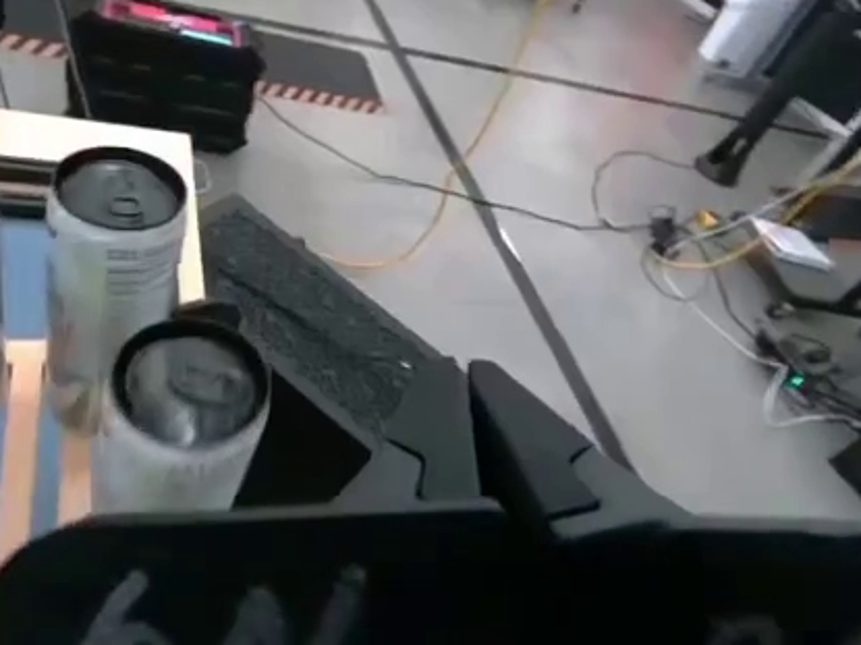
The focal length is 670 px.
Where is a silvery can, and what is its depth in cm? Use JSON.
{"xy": [117, 216], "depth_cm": 27.2}
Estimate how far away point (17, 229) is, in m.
0.642
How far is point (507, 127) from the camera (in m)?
3.042
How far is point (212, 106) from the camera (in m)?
2.018
